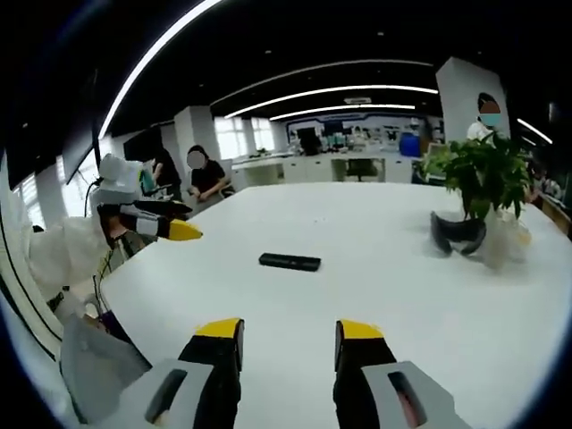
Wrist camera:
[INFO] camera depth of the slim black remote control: 42.8 cm
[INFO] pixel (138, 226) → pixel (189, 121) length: 379.8 cm
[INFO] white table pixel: (375, 295)
